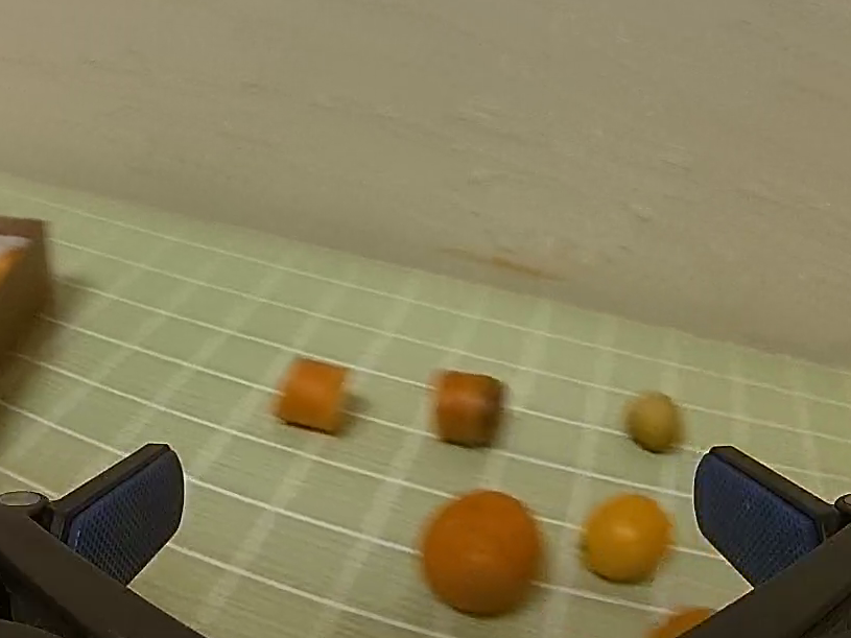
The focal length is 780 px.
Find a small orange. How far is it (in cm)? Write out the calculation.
Pixel: (479, 548)
Endpoints: (421, 553), (540, 553)
Apparent size = 540 - 421 = 119 px
Physical size ≈ 4.0 cm
Depth = focal length × physical size / apparent size = 780 × 4.0 / 119 = 26.2 cm
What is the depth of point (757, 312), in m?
0.459
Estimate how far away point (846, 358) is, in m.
0.454
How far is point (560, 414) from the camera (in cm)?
36.9
